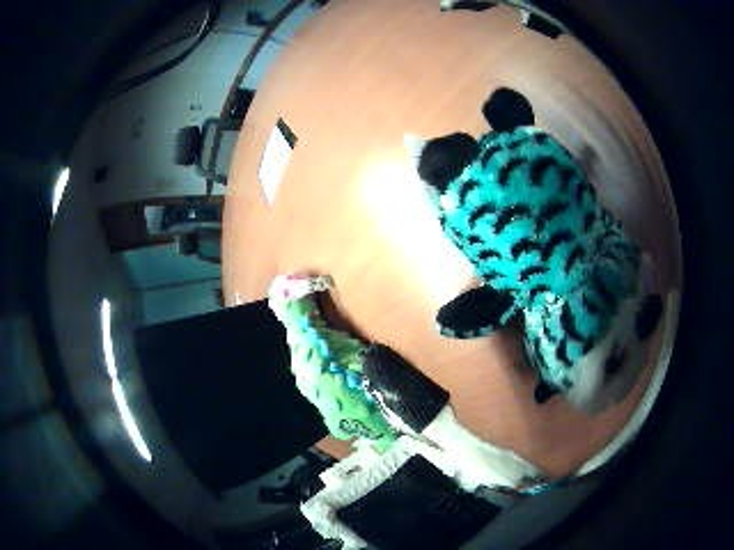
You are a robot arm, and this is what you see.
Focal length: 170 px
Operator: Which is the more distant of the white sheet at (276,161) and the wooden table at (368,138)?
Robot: The white sheet
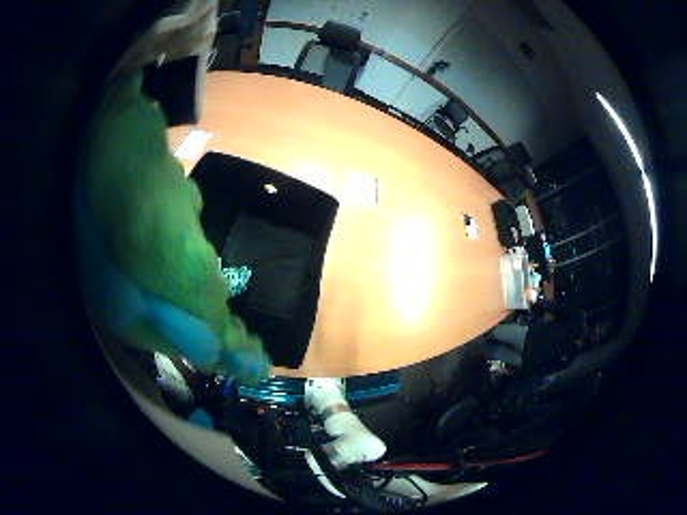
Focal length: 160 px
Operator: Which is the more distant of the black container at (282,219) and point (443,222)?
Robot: Point (443,222)
